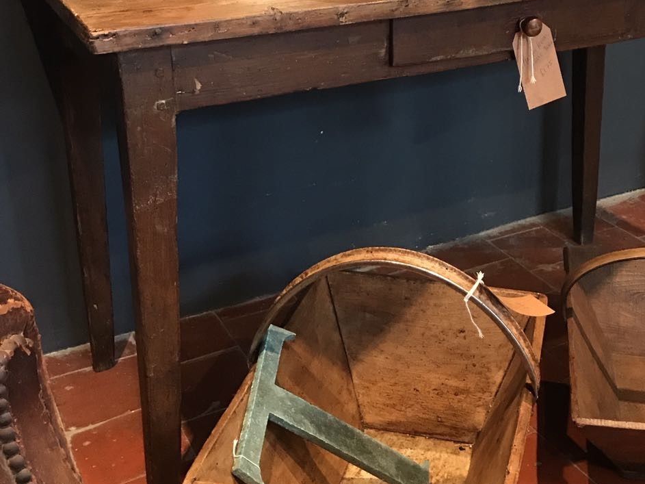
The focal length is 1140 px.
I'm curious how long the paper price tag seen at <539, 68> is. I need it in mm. ~107 mm
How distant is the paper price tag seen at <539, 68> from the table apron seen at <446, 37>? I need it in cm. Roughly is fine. ~17 cm
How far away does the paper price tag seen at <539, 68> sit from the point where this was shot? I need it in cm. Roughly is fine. ~177 cm
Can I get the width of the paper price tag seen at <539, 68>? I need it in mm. ~62 mm
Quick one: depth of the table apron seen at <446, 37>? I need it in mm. ~1699 mm
